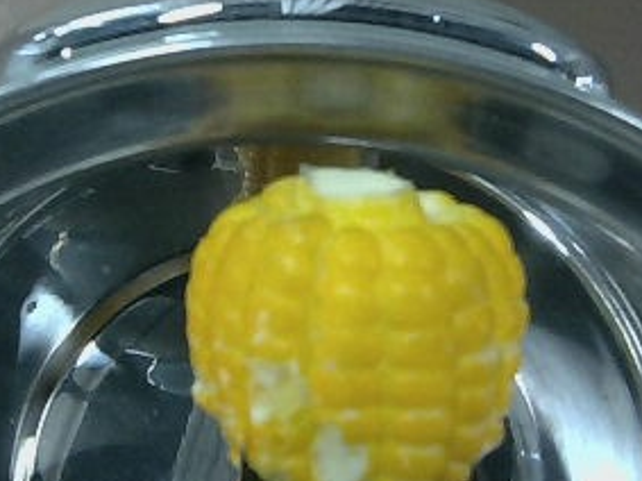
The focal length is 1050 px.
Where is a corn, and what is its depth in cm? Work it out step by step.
Position in the image: (357, 298)
Edge pixels: (195, 385), (498, 442)
Size in pixels = √((498 - 195)² + (442 - 385)²) = 308 px
Actual size ≈ 4.1 cm
Depth = focal length × actual size / size in pixels = 1050 × 4.1 / 308 = 14.0 cm
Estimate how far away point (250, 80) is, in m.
0.169
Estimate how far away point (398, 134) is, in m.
0.175
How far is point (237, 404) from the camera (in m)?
0.137
